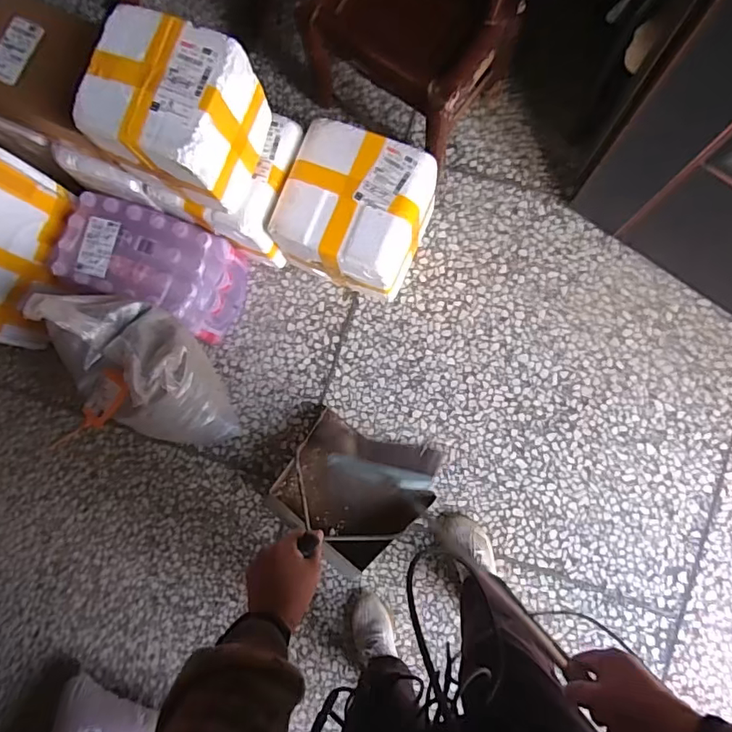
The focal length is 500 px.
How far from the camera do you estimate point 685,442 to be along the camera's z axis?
1.161 meters

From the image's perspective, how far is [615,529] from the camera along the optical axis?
115.0 centimetres

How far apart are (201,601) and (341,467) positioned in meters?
0.515

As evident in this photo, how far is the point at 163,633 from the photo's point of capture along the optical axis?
122.2 cm

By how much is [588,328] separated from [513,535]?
1.700 ft

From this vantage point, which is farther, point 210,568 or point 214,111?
point 210,568

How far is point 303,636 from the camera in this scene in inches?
46.75

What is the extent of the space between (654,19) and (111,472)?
4.835 ft

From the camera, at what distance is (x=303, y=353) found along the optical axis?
126.8cm

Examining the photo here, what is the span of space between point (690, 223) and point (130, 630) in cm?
164.5

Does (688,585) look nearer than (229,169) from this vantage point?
No

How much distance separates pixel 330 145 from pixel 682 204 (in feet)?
2.534

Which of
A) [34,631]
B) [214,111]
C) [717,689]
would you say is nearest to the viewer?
[214,111]

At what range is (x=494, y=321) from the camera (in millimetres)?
1231

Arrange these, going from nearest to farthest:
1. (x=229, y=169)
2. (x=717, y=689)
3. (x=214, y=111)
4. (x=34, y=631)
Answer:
(x=214, y=111)
(x=229, y=169)
(x=717, y=689)
(x=34, y=631)

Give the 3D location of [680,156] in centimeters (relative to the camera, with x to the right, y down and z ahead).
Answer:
(60.2, -39.9, 100.5)

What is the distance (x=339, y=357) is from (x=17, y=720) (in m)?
1.236

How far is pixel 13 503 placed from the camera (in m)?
1.290

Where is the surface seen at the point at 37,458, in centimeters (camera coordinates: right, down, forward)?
(-87.4, 24.7, 130.1)

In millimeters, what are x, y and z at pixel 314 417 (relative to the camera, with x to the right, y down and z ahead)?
(-127, 128, 1228)

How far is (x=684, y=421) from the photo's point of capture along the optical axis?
116.6 cm

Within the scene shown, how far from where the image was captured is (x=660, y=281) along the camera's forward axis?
120.9 centimetres

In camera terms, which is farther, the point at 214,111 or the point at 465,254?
the point at 465,254
